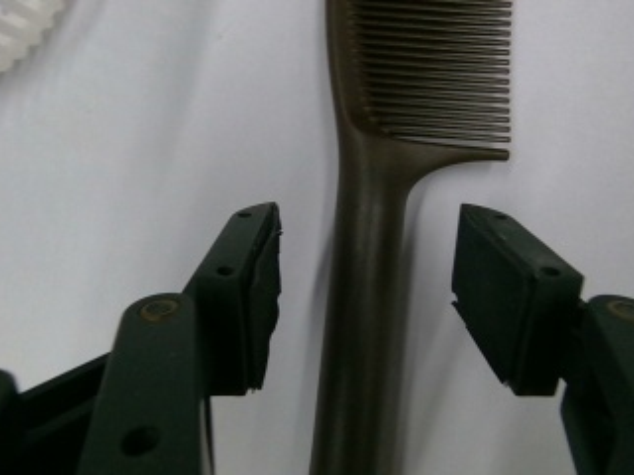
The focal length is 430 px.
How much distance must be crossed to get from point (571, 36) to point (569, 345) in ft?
0.289

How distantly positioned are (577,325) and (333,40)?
0.091 m

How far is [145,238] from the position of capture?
13.6cm

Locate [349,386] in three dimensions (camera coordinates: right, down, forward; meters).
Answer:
(0.008, 0.036, 0.102)

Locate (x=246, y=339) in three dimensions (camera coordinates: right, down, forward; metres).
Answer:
(-0.012, 0.018, 0.076)

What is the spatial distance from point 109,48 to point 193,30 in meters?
0.028

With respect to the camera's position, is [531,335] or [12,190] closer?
[531,335]

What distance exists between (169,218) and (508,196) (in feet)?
0.330

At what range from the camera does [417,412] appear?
12.4 centimetres

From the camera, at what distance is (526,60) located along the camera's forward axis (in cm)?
11.5

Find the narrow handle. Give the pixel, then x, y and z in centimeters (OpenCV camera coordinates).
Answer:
(365,297), at (1.3, 1.6, 11.5)

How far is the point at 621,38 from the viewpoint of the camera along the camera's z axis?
11.1 cm

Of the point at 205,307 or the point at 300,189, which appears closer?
the point at 205,307

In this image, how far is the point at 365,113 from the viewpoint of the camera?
0.114 m

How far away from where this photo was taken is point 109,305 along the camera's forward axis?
0.457ft

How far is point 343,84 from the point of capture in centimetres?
11.5

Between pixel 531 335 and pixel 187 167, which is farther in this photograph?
pixel 187 167

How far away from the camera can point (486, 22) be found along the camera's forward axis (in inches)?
4.55
